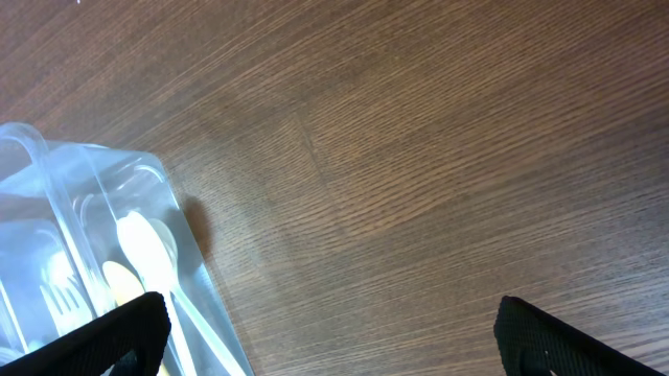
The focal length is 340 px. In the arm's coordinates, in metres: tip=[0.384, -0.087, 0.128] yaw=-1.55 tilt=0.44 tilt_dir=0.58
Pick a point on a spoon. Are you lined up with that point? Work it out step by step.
Spoon: pixel (142, 247)
Spot straight below the gripper: (381, 225)
Offset right in the picture ≈ -0.179 m
Offset up in the picture ≈ -0.022 m
Picture right, in the arm's axes = (cos(yaw), sin(yaw)) = (cos(-1.55), sin(-1.55)) = (0.021, -1.000)
Picture up, in the arm's axes = (-sin(yaw), cos(yaw)) = (1.000, 0.021)
Move = offset right × picture right + offset up × picture up = -0.179 × (0.021, -1.000) + (-0.022) × (1.000, 0.021) = (-0.026, 0.179) m
Target = tip + move = (0.384, -0.087) + (-0.026, 0.179) = (0.358, 0.092) m
Distance to move = √((-0.026)² + 0.179²) = 0.181 m
Lined up (within 0.02 m)? 0.181 ≥ 0.02, so no
